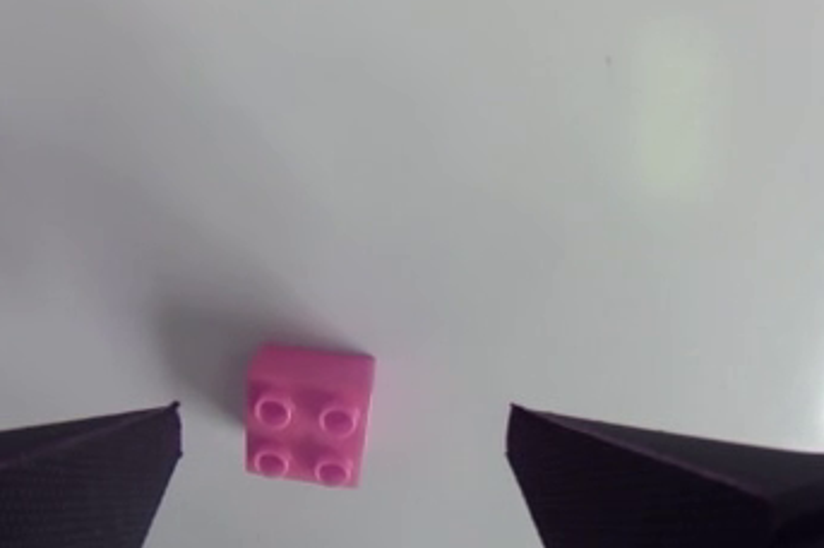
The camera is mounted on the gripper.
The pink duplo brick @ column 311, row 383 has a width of 29mm.
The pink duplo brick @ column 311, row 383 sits 135mm from the camera.
